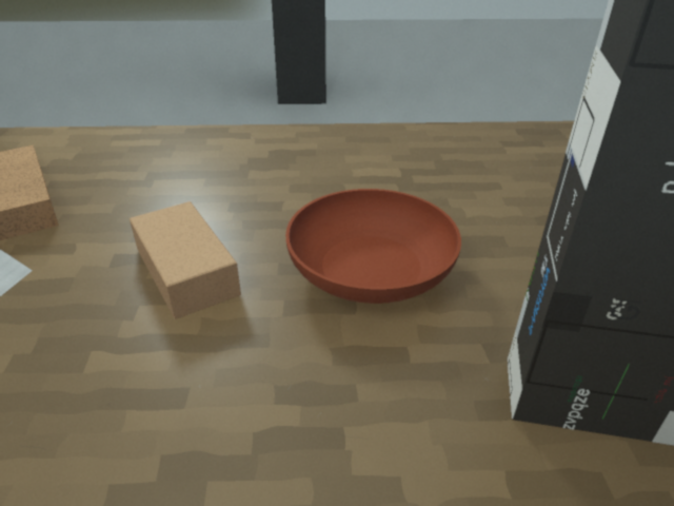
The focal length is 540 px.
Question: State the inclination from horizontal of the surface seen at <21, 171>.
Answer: 8 degrees

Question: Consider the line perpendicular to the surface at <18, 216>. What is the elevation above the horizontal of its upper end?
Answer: 0 degrees

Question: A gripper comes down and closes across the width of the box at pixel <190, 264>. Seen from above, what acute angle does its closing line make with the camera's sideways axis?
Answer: 32 degrees

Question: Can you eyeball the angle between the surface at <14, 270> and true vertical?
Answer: 59 degrees

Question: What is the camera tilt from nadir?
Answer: 53 degrees

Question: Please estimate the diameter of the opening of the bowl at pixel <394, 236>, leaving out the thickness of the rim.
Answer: 0.109 m

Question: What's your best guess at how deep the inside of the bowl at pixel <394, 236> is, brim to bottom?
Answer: 0.027 m

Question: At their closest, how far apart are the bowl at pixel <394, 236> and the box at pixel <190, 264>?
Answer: 0.033 m

